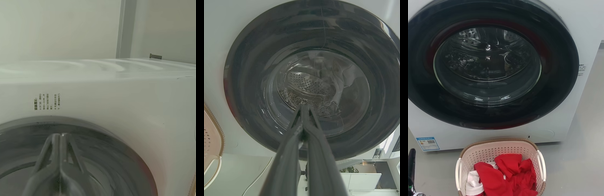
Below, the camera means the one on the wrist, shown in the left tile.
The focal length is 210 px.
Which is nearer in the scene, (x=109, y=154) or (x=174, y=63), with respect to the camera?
(x=109, y=154)

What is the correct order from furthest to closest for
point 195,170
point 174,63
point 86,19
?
point 86,19, point 174,63, point 195,170

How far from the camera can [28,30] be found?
37.17 inches

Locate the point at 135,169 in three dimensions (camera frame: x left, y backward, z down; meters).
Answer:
(-0.075, -0.412, 0.143)

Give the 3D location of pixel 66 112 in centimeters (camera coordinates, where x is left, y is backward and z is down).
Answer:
(5.8, -38.2, 2.5)

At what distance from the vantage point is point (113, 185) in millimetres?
425

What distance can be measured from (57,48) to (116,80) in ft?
2.198

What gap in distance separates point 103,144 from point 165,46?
58.2 cm

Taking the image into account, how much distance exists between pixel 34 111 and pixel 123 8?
0.820m

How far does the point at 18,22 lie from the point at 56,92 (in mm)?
690

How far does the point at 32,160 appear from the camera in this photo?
0.371 metres

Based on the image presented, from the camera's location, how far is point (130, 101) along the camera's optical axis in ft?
1.360

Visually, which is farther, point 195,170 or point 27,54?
point 27,54

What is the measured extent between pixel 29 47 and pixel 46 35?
0.312ft

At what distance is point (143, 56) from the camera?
0.994 m

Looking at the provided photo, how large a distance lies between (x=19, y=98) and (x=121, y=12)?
81.6 centimetres

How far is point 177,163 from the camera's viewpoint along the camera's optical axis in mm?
473

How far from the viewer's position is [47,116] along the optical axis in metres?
0.371

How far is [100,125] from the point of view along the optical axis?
0.404 meters

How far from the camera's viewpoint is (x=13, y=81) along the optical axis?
0.358m

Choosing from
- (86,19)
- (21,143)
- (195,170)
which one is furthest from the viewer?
(86,19)

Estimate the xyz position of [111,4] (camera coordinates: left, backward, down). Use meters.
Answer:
(-0.052, -1.015, -0.408)
